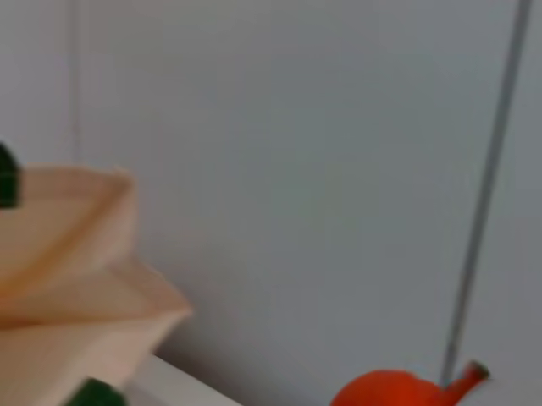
| more distant of the point at <519, 98> / the point at <185, 86> | The point at <185, 86>. |
| the point at <261, 174> vs the point at <151, 238> nearer | The point at <261, 174>. |
| the point at <223, 378> depth value | 45.6 centimeters. |
| greater camera distance (the point at <183, 233>, the point at <273, 119>) | The point at <183, 233>. |
